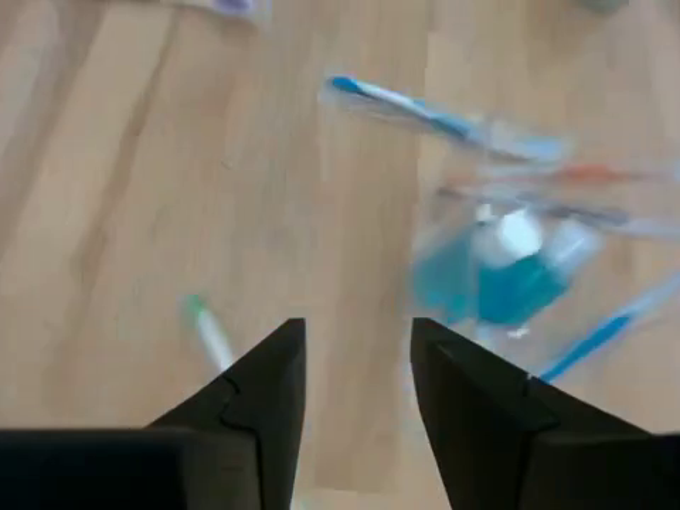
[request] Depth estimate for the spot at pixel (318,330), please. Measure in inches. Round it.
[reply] 11 inches
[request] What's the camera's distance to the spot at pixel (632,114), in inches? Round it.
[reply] 16 inches
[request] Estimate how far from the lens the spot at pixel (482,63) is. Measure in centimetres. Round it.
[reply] 38 centimetres
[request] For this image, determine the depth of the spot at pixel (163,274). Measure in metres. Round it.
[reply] 0.25 metres
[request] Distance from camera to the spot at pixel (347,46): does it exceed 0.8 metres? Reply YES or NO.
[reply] NO
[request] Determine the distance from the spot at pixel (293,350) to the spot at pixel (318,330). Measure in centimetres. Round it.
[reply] 19 centimetres
